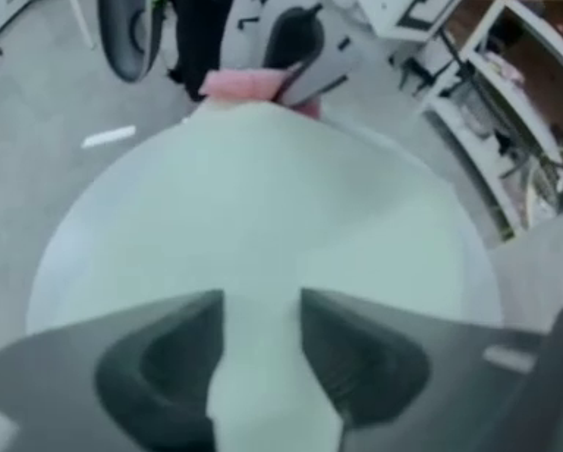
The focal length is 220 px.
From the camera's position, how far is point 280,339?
129mm

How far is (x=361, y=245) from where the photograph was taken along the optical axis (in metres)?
0.152

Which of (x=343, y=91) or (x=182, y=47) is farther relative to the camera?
(x=343, y=91)

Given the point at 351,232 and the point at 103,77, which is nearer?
the point at 351,232

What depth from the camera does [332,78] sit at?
0.455 feet

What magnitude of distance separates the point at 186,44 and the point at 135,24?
27.9 centimetres

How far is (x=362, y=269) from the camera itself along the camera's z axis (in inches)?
5.87

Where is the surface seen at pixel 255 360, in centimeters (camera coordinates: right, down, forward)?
(-1.4, 7.9, 12.4)

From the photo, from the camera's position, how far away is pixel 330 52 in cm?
12.6

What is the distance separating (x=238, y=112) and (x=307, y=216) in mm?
94

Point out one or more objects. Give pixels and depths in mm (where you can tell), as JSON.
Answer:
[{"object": "cloth", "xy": [239, 87], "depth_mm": 150}, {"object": "green sheet", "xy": [258, 232]}]

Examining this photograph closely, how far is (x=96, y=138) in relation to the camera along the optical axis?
86.1 cm

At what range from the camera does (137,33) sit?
18.94 inches

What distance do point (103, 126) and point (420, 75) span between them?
2.566 m

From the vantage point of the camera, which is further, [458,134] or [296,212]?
[458,134]

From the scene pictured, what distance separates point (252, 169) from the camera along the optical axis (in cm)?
14.2

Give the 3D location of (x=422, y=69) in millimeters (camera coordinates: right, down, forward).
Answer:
(1394, -1409, 1613)

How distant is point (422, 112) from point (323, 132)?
1.768m
